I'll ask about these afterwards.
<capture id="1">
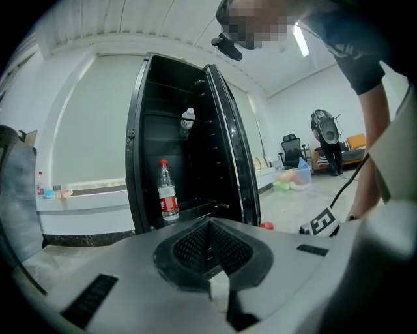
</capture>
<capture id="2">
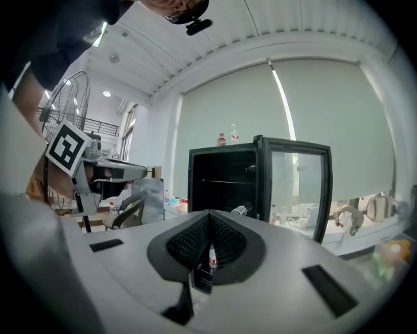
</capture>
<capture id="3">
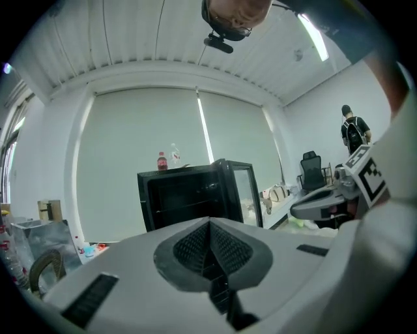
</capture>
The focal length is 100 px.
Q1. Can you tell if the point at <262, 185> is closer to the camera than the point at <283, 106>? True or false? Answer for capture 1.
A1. True

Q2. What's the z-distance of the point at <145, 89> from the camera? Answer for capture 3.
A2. Roughly 3.9 feet

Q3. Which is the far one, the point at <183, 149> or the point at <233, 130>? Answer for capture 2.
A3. The point at <183, 149>

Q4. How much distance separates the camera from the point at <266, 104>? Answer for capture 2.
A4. Roughly 3.4 feet

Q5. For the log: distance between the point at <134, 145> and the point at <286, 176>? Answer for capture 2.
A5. Roughly 11.4 feet

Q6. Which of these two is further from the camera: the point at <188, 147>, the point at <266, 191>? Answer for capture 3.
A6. The point at <266, 191>

